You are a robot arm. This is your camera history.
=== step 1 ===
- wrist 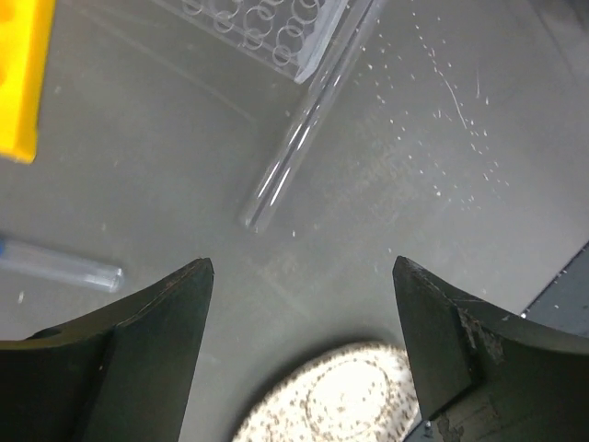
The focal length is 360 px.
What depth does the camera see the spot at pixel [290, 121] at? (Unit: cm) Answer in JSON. {"result_cm": 23.1}
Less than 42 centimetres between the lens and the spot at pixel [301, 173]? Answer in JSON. {"result": true}
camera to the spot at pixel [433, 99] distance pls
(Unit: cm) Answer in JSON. {"result_cm": 25.1}
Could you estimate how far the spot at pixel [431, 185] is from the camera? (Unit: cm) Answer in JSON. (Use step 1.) {"result_cm": 26.2}
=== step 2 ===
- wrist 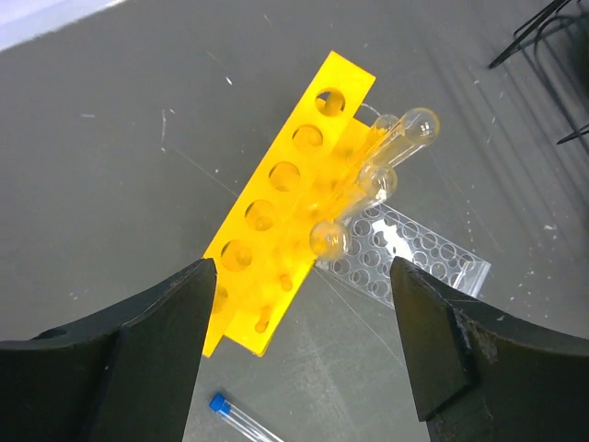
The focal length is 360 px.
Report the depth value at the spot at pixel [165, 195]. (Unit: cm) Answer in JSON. {"result_cm": 33.3}
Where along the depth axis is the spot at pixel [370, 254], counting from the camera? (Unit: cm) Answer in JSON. {"result_cm": 32.3}
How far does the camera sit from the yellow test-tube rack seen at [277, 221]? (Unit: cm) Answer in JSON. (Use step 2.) {"result_cm": 24.7}
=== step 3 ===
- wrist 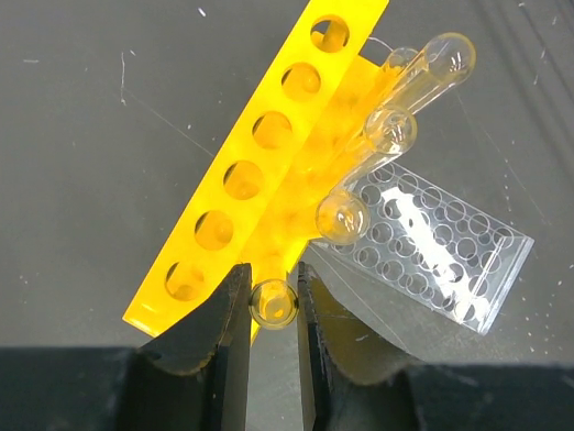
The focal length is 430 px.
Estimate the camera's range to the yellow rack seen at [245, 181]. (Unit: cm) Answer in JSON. {"result_cm": 23.9}
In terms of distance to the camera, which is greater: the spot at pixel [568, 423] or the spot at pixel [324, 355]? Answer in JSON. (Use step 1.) {"result": "spot at pixel [324, 355]"}
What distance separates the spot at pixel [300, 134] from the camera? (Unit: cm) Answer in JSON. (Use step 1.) {"result_cm": 23.4}
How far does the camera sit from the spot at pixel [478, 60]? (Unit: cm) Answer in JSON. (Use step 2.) {"result_cm": 36.9}
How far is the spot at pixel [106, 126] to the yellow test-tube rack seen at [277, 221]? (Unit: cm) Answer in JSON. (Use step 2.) {"result_cm": 20.9}
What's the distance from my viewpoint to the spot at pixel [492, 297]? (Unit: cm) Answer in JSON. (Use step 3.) {"result_cm": 29.8}
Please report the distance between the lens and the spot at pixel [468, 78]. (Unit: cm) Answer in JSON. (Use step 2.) {"result_cm": 36.6}
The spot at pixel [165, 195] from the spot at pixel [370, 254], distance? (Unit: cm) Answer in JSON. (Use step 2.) {"result_cm": 19.6}
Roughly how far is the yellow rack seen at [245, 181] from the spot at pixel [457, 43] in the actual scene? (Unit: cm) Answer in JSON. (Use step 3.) {"result_cm": 13.0}
